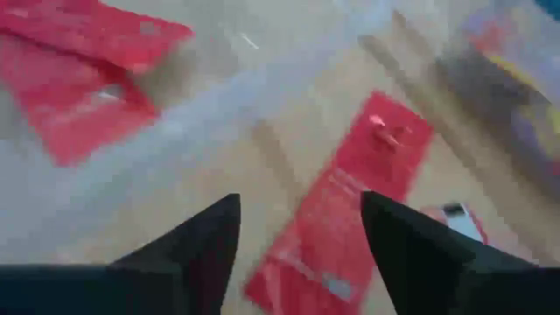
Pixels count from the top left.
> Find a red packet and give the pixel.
350,187
